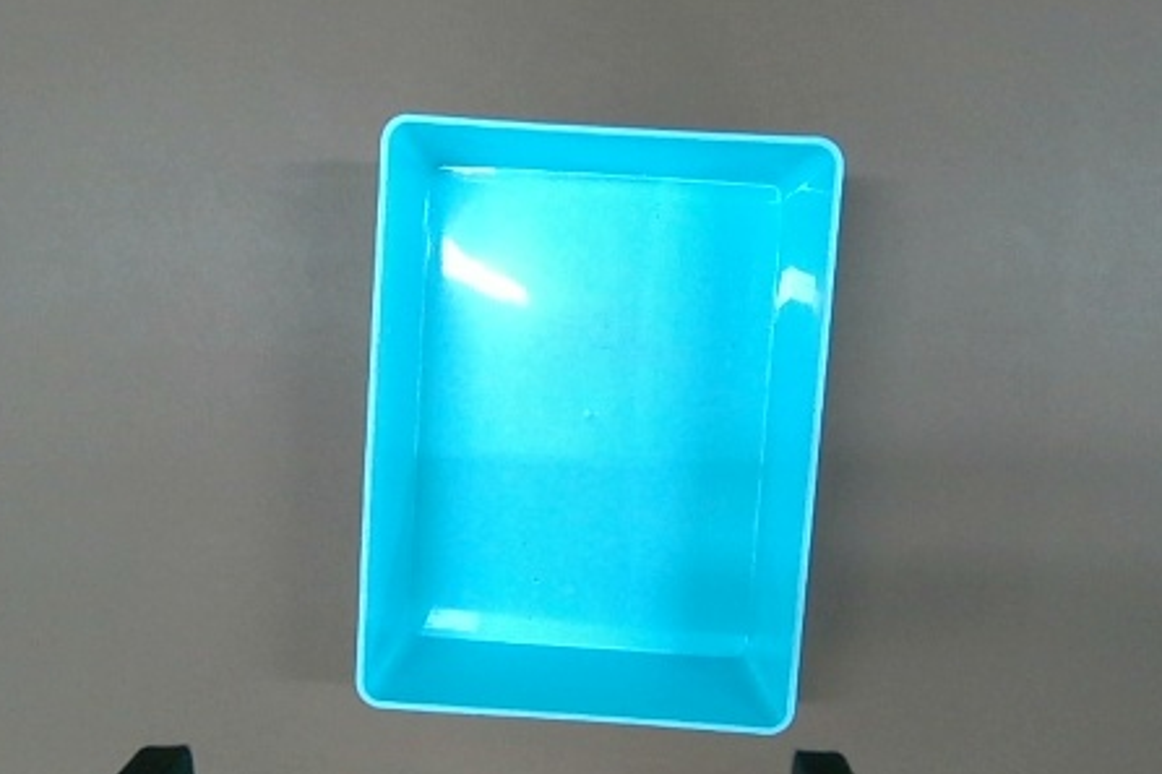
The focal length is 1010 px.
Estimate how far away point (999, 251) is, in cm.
62.2
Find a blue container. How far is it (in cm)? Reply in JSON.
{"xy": [600, 418], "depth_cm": 63.5}
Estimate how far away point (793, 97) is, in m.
0.615
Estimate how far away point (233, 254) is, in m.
0.630
